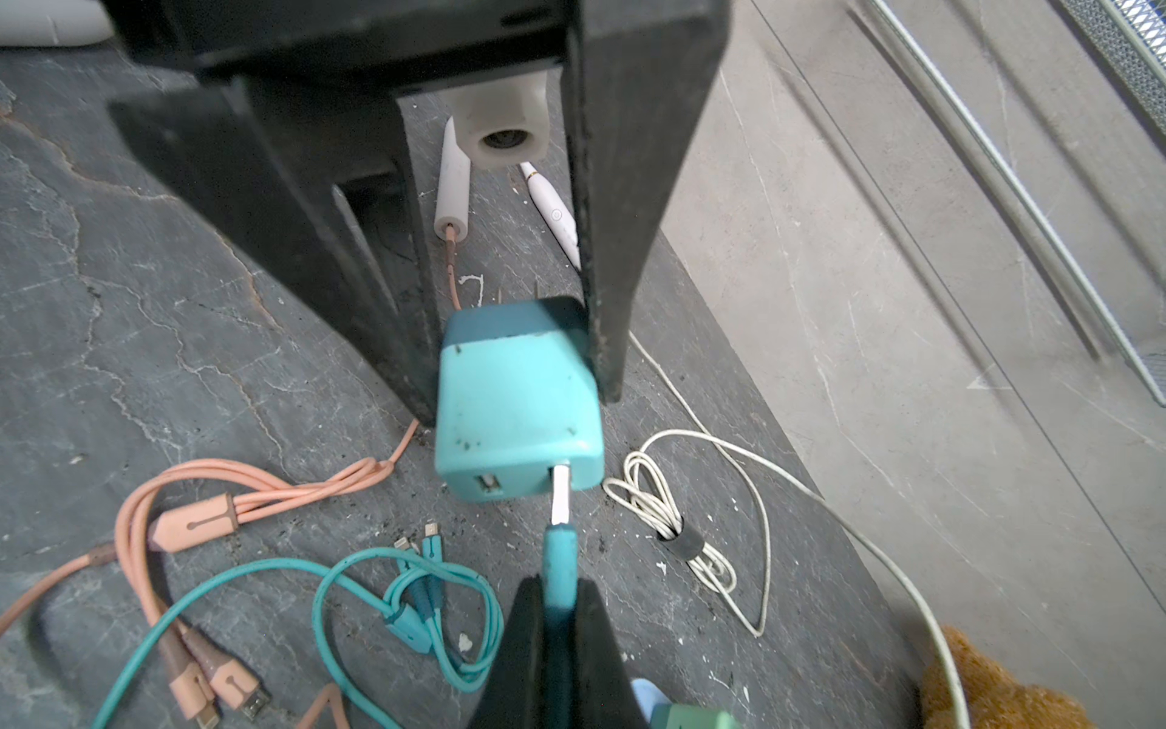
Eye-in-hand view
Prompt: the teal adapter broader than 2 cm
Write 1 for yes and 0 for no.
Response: 1

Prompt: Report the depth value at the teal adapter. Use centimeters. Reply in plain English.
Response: I'd say 9.5 cm.

